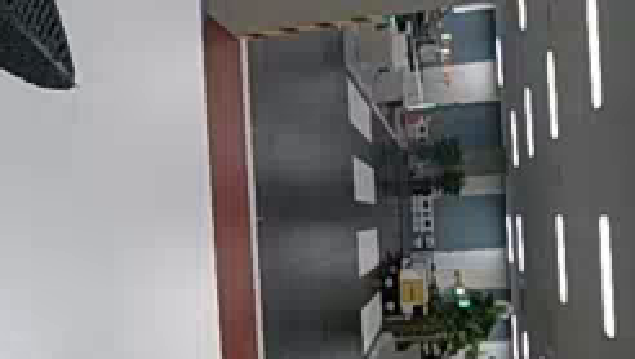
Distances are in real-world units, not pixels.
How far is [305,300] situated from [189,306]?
3.730m

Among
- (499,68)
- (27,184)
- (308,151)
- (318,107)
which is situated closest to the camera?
(27,184)

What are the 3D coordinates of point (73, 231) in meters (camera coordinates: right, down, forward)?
(-0.174, 0.037, 0.392)

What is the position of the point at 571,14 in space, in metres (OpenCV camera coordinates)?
(3.347, -2.167, 7.684)

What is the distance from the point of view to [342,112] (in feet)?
20.885

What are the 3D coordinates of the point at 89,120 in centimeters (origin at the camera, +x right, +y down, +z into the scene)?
(-17.4, -4.5, 42.4)

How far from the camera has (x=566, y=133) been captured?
7.970 metres

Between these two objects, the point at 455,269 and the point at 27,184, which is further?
the point at 455,269

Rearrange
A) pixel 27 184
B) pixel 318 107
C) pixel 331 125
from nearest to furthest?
1. pixel 27 184
2. pixel 318 107
3. pixel 331 125

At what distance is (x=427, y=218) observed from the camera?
12.043 metres

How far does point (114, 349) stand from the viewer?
0.425 m

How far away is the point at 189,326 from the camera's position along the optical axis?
1.795 ft

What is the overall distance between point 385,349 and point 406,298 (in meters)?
0.993

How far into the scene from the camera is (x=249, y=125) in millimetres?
3238

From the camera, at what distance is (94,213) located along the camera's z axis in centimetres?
41.6

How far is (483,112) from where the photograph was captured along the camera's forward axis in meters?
11.662

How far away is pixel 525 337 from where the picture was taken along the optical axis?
1115.3cm

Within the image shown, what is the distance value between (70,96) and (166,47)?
172mm

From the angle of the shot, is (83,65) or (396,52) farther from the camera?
(396,52)

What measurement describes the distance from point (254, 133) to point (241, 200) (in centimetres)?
52.4

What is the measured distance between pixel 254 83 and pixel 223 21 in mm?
638

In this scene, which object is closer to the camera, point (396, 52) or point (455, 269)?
point (396, 52)

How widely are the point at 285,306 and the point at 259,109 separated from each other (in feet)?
4.177
